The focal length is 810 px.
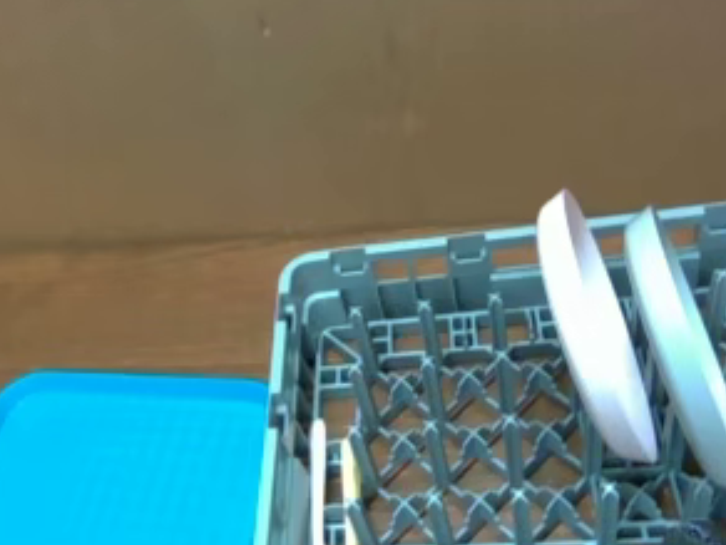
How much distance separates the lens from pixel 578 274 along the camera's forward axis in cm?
48.1

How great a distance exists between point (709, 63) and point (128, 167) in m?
0.527

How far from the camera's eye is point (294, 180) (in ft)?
2.572

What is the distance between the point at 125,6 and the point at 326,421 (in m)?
0.384

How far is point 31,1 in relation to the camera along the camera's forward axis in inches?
26.01

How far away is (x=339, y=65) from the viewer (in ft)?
2.225

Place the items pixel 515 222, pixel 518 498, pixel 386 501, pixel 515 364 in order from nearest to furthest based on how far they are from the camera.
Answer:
pixel 518 498 → pixel 386 501 → pixel 515 364 → pixel 515 222

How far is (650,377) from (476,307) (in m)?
0.173

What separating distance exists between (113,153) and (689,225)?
0.523m

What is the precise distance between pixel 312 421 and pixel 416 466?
0.290 ft

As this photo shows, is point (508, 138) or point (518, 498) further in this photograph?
point (508, 138)

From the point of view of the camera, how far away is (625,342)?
1.615 ft

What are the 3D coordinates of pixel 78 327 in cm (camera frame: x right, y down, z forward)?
(-29.4, 5.7, 80.7)

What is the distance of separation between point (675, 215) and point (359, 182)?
0.283 metres

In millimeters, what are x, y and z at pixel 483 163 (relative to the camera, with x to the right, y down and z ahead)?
(106, -99, 743)

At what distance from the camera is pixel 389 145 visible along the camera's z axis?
0.739 m

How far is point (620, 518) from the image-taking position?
22.52 inches

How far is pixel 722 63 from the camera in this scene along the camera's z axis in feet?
2.111

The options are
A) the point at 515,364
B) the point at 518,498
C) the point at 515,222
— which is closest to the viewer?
the point at 518,498

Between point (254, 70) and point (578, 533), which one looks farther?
point (254, 70)

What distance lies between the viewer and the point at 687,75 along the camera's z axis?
2.144ft

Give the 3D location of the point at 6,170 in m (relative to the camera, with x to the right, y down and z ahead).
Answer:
(-0.380, -0.109, 0.822)
